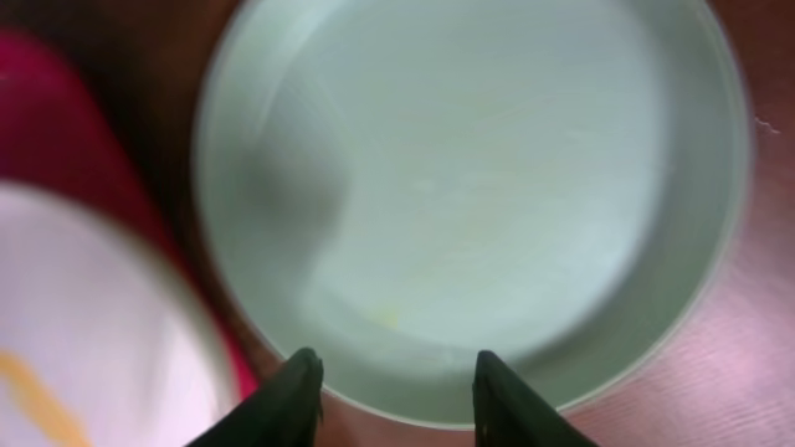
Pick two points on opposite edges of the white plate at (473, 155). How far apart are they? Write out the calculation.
True size ≈ 19.7 cm
Edge pixels: (201, 213), (737, 213)
Apparent size = 737 - 201 = 536 px
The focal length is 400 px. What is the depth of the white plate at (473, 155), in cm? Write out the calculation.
Depth = focal length × true size / apparent size = 400 × 19.7 / 536 = 14.7 cm
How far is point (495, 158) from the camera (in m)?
0.156
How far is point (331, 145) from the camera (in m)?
0.163
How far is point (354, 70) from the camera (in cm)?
15.7
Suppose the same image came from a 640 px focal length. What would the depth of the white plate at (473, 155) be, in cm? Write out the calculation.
Depth = focal length × true size / apparent size = 640 × 19.7 / 536 = 23.5 cm
